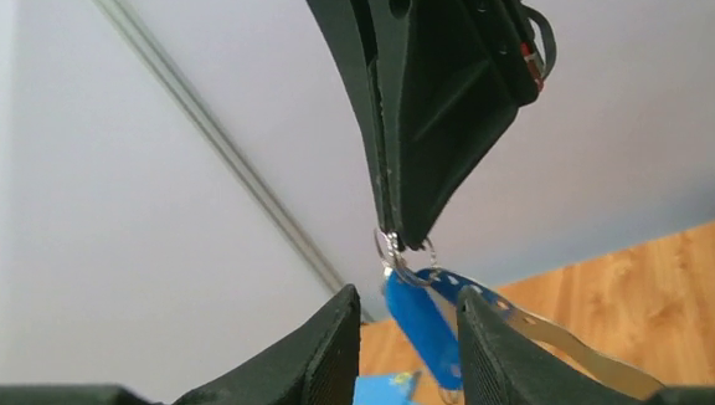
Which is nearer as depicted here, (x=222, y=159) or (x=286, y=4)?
(x=286, y=4)

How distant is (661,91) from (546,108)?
0.153 meters

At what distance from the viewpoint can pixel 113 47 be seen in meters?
0.925

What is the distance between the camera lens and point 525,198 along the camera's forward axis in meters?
0.854

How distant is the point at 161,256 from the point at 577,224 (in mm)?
660

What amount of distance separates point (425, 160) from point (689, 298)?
593mm

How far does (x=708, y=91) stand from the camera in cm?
67.1

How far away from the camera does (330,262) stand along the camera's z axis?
1093 millimetres

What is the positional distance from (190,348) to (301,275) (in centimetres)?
28.1

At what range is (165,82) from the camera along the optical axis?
0.975 m

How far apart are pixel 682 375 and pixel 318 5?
0.558m

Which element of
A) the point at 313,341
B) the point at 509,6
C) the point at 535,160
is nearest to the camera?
the point at 313,341

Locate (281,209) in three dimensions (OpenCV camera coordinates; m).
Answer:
(-0.144, 0.014, 1.058)

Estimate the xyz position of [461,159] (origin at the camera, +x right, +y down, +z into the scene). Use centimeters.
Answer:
(3.9, -1.6, 19.7)

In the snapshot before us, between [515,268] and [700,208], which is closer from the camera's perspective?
[700,208]

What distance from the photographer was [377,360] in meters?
0.932

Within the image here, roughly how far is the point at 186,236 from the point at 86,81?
0.279m

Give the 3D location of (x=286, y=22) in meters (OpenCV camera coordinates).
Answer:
(-0.108, -0.278, 0.861)

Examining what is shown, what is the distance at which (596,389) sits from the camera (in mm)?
75

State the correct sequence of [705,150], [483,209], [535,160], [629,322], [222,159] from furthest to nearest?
[222,159], [483,209], [535,160], [705,150], [629,322]

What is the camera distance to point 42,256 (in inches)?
28.72

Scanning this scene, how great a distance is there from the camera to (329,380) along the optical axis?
9.6cm
